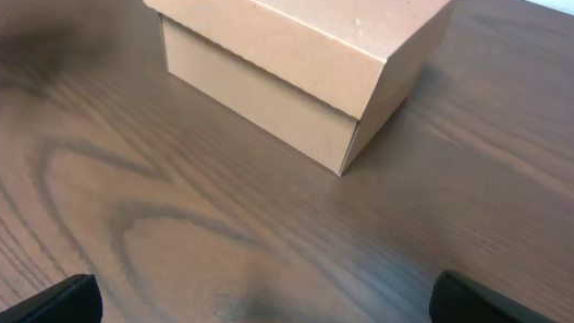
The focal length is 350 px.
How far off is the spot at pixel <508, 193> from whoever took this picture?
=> Roughly 28.4 centimetres.
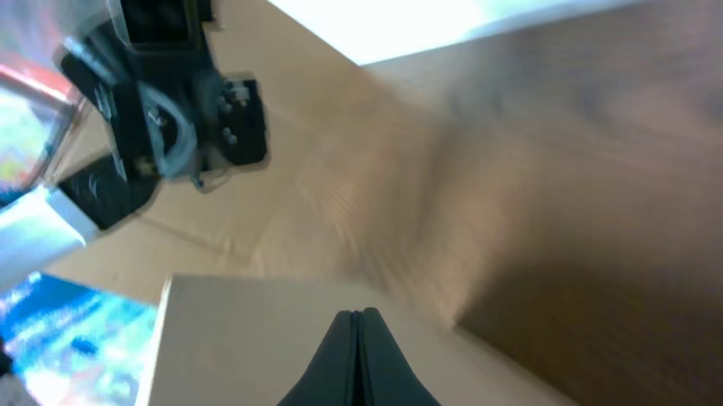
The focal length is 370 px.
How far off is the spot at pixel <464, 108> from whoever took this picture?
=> Roughly 43.7 centimetres.
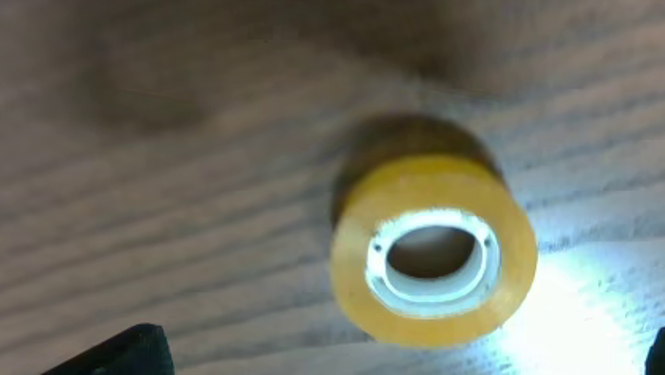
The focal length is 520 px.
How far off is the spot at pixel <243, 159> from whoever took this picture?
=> Roughly 15.4 centimetres.
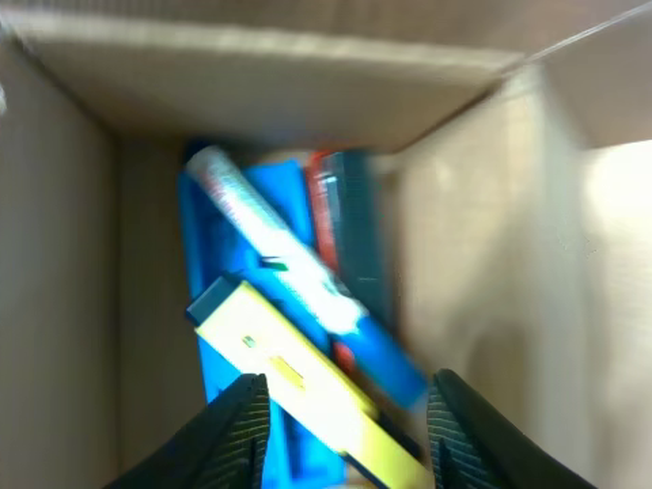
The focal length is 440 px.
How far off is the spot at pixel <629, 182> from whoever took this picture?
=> Roughly 22.2 centimetres.
